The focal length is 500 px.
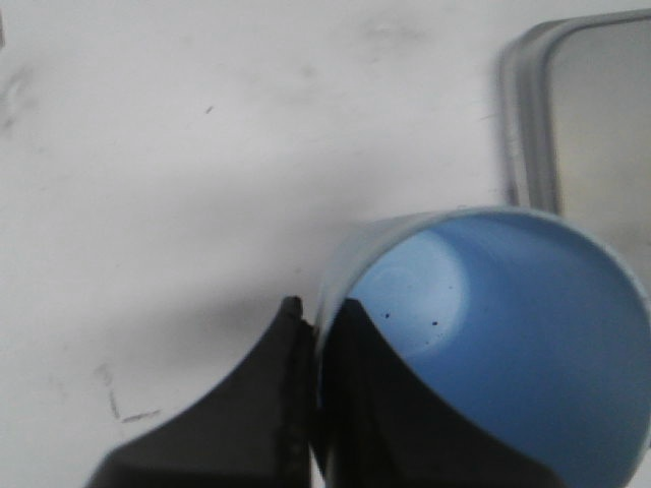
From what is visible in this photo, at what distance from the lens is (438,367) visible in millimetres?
188

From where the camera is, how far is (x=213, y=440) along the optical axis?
0.207 feet

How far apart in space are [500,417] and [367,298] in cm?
6.5

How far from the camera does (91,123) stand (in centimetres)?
22.3

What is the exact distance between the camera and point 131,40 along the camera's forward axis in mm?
224

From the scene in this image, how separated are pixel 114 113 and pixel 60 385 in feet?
0.40

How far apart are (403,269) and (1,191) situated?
6.94 inches

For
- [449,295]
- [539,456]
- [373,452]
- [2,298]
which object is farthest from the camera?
[2,298]

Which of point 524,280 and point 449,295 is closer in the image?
point 524,280

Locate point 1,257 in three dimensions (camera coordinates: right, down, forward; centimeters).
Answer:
(-14.1, 1.6, 21.9)

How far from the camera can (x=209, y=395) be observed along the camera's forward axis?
0.255ft

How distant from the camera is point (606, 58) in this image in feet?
0.68

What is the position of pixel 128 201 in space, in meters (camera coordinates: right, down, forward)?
(-0.089, -0.009, 0.225)

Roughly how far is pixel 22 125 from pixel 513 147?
0.729ft

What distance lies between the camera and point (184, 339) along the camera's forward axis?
0.23 metres

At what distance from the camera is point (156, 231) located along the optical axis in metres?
0.23

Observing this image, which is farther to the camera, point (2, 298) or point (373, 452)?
point (2, 298)

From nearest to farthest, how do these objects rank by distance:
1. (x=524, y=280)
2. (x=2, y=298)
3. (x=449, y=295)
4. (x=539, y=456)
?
(x=539, y=456)
(x=524, y=280)
(x=449, y=295)
(x=2, y=298)

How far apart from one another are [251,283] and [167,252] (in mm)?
40

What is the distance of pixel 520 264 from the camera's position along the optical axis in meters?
0.17

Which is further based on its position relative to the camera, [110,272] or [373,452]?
[110,272]

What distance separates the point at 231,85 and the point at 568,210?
0.16m

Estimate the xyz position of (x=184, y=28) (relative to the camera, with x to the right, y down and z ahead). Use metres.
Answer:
(-0.064, -0.087, 0.227)
